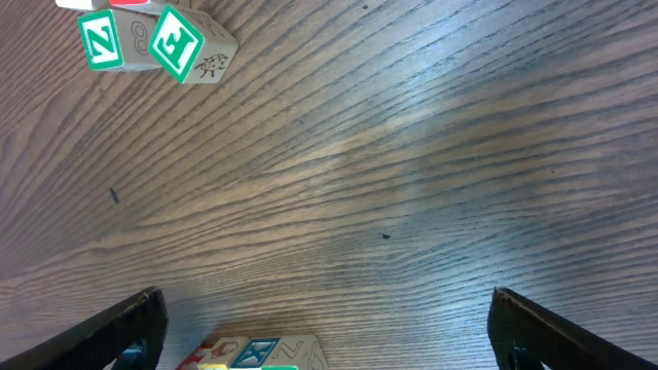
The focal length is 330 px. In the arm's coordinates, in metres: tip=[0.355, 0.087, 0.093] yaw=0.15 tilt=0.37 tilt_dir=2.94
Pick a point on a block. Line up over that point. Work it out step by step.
Block: at (192, 45)
Where the gripper would land: (389, 195)
Error right in the picture ~ -0.100 m
Error up in the picture ~ 0.078 m
Picture right, in the arm's axes = (cos(yaw), sin(yaw)) = (cos(0.15), sin(0.15)) = (0.989, 0.149)
Picture up, in the arm's axes = (-sin(yaw), cos(yaw)) = (-0.149, 0.989)
Move = error right * picture right + error up * picture up = -0.100 * (0.989, 0.149) + 0.078 * (-0.149, 0.989) = (-0.111, 0.062) m
Target = tip + move = (0.355, 0.087) + (-0.111, 0.062) = (0.244, 0.149) m
Length of the move = sqrt((-0.111)**2 + 0.062**2) = 0.127 m
Lined up already (within 0.02 m)? 0.127 >= 0.02, so no
